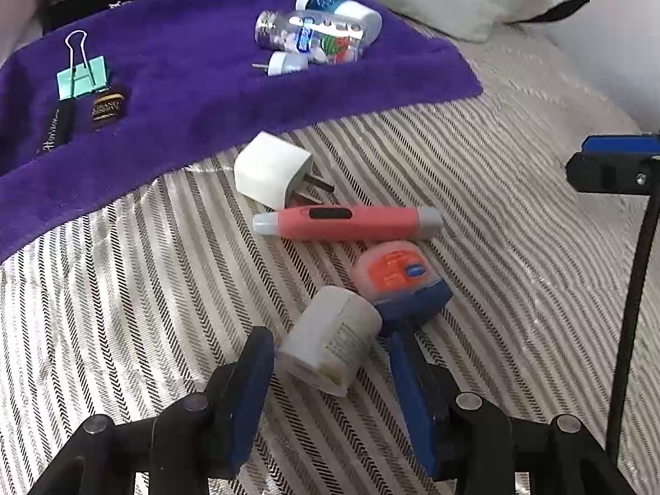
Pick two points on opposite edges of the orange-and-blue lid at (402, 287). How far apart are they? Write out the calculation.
Physical size ≈ 3.8 cm
Edges: (380, 244), (422, 325)
Size in the image = sqrt((422 - 380)^2 + (325 - 244)^2) = 91 px
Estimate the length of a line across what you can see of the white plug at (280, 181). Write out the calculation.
Physical size ≈ 3.1 cm
Edges: (268, 207), (298, 147)
Size in the image = sqrt((298 - 268)^2 + (207 - 147)^2) = 67 px
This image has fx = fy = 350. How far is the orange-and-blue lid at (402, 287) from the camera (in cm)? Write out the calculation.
Distance from the camera = focal length * physical size / size in the image = 350 * 3.8 / 91 = 14.6 cm
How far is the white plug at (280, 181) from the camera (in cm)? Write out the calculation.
Distance from the camera = focal length * physical size / size in the image = 350 * 3.1 / 67 = 16.2 cm
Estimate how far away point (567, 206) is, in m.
0.202
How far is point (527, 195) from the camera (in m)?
0.200
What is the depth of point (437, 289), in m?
0.137
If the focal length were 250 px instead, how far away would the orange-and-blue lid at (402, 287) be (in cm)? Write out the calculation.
Distance from the camera = focal length * physical size / size in the image = 250 * 3.8 / 91 = 10.4 cm
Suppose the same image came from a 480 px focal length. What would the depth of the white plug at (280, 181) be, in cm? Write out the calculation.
Distance from the camera = focal length * physical size / size in the image = 480 * 3.1 / 67 = 22.2 cm
